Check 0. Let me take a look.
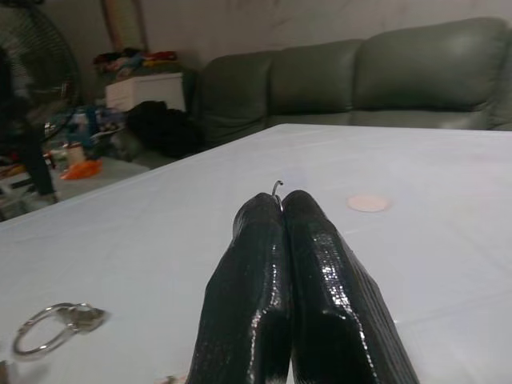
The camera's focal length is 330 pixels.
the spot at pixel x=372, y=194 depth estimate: 391 millimetres
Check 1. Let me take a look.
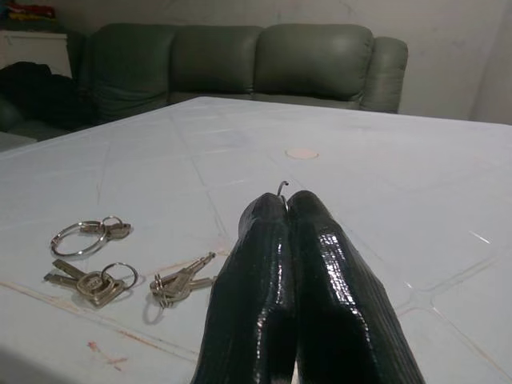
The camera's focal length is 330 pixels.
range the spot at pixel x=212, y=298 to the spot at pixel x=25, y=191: 358 millimetres
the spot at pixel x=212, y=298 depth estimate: 66 millimetres
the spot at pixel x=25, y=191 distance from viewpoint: 338 millimetres
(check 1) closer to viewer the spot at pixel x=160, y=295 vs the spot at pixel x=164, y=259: the spot at pixel x=160, y=295
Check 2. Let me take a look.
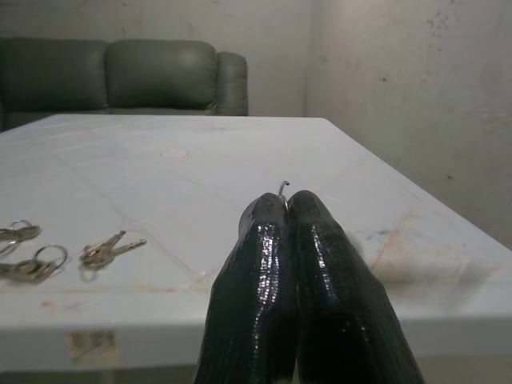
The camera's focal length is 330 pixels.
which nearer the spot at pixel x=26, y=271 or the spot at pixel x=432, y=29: the spot at pixel x=26, y=271
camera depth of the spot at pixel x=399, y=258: 290 millimetres
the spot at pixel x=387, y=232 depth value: 333 millimetres
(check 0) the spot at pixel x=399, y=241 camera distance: 295 millimetres
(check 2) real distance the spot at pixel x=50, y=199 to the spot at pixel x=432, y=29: 865 millimetres
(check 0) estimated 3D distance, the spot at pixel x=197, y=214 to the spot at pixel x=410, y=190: 258 millimetres
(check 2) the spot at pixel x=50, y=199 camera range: 372 millimetres
